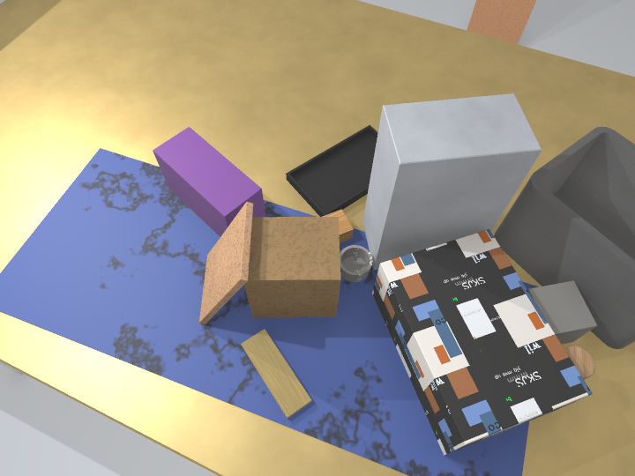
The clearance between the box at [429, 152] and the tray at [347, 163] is 1.1 in.
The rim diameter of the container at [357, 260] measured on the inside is 1.3 in.
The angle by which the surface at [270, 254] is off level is 0 deg.
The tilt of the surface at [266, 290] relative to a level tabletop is 90 deg.
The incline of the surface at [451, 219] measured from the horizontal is 90 deg.
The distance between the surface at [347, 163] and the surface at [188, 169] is 8.3 in.
